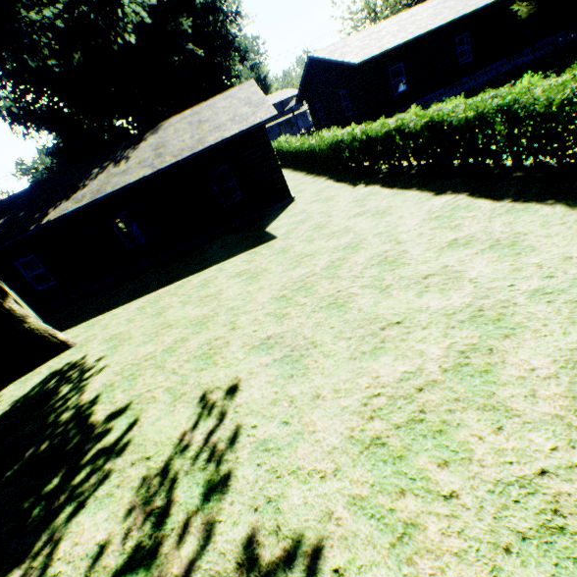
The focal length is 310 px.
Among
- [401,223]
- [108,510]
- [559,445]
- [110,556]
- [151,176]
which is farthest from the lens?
[151,176]

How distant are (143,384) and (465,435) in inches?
214

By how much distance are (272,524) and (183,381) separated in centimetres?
319

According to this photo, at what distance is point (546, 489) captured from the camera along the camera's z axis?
8.00 feet

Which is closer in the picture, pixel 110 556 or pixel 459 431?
pixel 459 431

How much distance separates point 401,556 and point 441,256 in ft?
15.2

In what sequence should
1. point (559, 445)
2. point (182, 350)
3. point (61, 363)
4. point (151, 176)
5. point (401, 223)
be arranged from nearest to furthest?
point (559, 445)
point (182, 350)
point (401, 223)
point (61, 363)
point (151, 176)

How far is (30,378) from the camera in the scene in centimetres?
873

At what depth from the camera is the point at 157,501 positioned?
3.71 metres

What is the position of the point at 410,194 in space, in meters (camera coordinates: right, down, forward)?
(3.57, -2.75, 9.14)

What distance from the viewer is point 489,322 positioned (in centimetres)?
401

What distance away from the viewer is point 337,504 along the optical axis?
2924 mm

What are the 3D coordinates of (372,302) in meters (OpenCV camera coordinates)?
(1.43, 0.24, 5.36)

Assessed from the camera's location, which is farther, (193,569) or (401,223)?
(401,223)

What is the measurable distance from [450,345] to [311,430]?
2.00 m

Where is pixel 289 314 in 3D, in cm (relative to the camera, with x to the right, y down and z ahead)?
(3, 50, 611)

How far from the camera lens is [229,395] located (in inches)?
189

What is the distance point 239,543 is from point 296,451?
3.15 ft

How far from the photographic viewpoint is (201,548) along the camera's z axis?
3078 millimetres

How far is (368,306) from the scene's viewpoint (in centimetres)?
531

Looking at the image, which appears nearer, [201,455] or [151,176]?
[201,455]

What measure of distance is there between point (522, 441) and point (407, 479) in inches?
40.9

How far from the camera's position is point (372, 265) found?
6.47 meters
